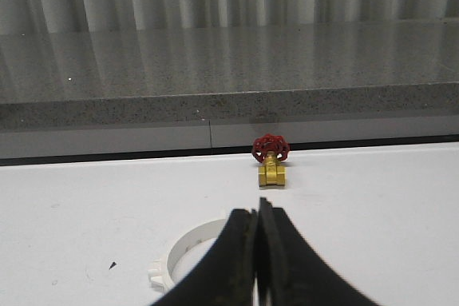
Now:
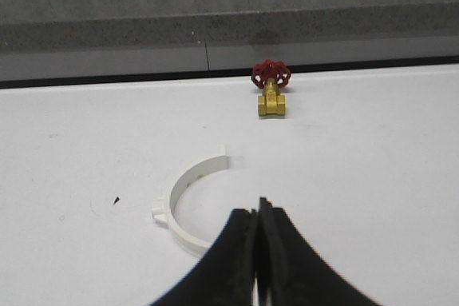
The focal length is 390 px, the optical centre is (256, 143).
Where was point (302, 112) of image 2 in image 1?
[301, 182]
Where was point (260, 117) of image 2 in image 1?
[260, 187]
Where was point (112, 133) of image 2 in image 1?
[114, 202]
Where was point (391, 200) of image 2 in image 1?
[395, 264]
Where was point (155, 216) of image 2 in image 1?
[151, 279]
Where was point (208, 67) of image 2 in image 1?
[211, 145]
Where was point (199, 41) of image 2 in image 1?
[203, 119]
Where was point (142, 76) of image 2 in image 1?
[147, 152]
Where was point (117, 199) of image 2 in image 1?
[114, 264]
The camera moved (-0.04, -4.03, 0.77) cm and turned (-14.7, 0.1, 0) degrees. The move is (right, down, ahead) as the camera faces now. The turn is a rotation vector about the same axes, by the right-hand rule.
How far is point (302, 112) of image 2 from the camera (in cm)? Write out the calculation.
Same point in image 1: (301, 182)
Lens distortion: small
With the camera's turn undone = (301, 182) rotated by (14.7, -0.1, 0) degrees = (301, 81)
Disparity in y = 81 − 112 = -31 px
Pixels from centre = 81 − 143 = -62 px
Depth = (focal length × move down − pixels from centre × move ahead) ÷ disparity = (390 × (-4.03) − (-62) × 0.77) ÷ (-31) = (-1571.7 − (-47.74)) ÷ (-31) = -1523.96 ÷ (-31) = 49.2 cm
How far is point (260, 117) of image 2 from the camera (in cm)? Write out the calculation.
Same point in image 1: (260, 187)
Lens distortion: small
With the camera's turn undone = (260, 187) rotated by (14.7, -0.1, 0) degrees = (259, 86)
Disparity in y = 86 − 117 = -31 px
Pixels from centre = 86 − 143 = -57 px
Depth = (focal length × move down − pixels from centre × move ahead) ÷ disparity = (390 × (-4.03) − (-57) × 0.77) ÷ (-31) = (-1571.7 − (-43.89)) ÷ (-31) = -1527.81 ÷ (-31) = 49.3 cm
